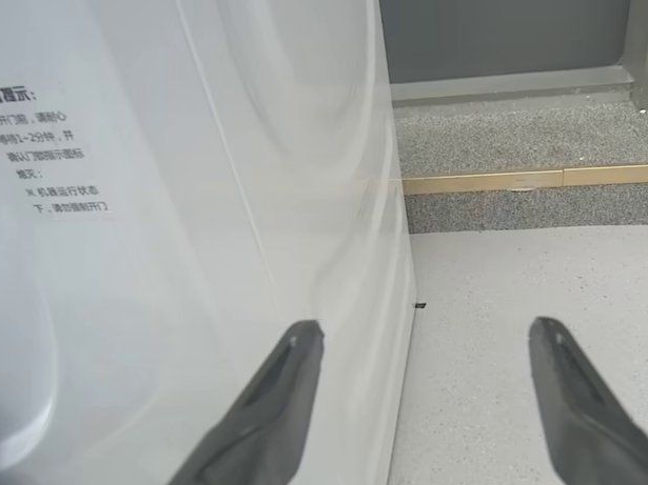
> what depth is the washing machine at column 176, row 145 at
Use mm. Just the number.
203
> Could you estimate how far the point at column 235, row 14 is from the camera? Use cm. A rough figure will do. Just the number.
24
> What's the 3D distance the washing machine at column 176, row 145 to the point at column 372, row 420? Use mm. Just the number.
343
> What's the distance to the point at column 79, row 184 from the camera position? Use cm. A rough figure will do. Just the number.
20
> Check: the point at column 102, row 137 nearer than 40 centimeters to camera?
Yes
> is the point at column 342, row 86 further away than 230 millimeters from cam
Yes
